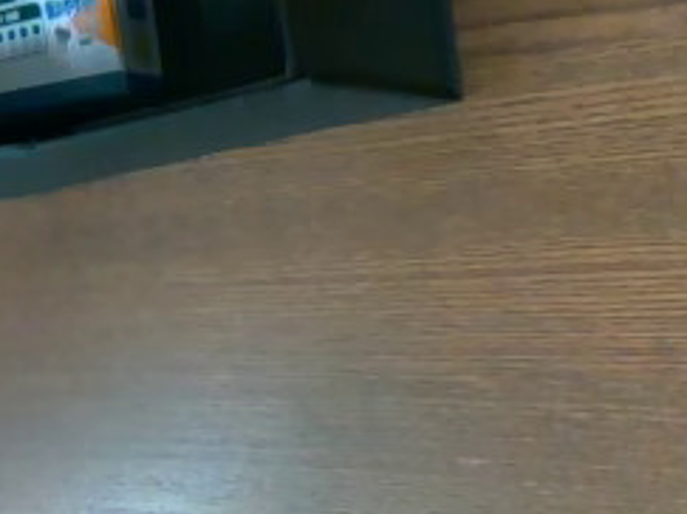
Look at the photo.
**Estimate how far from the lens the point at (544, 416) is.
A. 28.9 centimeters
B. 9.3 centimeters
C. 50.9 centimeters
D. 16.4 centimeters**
A

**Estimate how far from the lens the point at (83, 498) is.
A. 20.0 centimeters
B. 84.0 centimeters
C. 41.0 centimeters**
C

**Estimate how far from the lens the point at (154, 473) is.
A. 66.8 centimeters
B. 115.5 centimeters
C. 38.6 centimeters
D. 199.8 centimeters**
C

